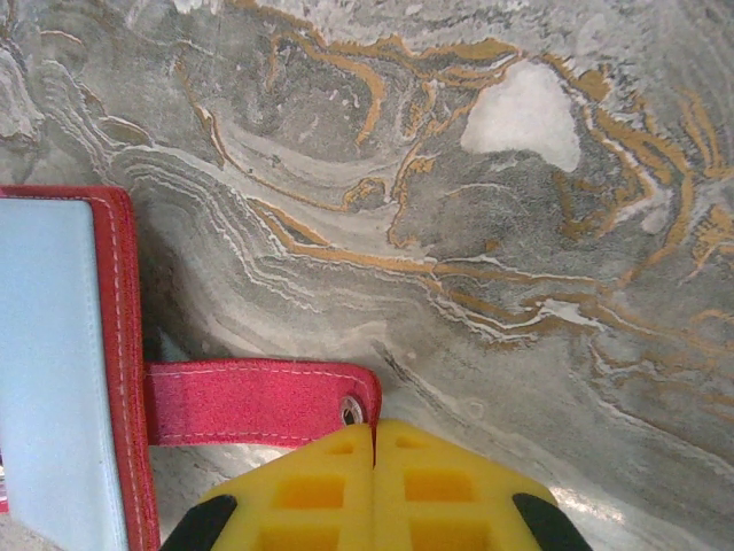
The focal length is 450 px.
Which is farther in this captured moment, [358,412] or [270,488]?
[358,412]

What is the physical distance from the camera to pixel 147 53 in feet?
0.346

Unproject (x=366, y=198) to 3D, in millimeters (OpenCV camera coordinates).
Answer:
(0, -16, 94)

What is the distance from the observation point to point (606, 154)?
3.10 inches

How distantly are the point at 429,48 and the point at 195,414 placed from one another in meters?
0.096

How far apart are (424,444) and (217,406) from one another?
54mm

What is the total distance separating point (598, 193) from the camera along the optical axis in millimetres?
80

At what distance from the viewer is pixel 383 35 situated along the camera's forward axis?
8.8 centimetres

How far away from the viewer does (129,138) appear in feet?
0.364

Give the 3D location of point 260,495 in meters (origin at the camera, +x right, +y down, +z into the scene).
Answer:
(-0.016, 0.032, 0.065)

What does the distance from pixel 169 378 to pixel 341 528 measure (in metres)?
0.067

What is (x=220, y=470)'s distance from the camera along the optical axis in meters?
0.118

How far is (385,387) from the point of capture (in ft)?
0.325

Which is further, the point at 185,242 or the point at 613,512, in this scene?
the point at 185,242

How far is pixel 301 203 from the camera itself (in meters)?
0.099

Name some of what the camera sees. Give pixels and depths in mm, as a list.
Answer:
- unmarked metal snap (352, 409): 99 mm

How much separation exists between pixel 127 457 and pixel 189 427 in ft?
0.046

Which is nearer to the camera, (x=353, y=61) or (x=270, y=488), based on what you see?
(x=270, y=488)
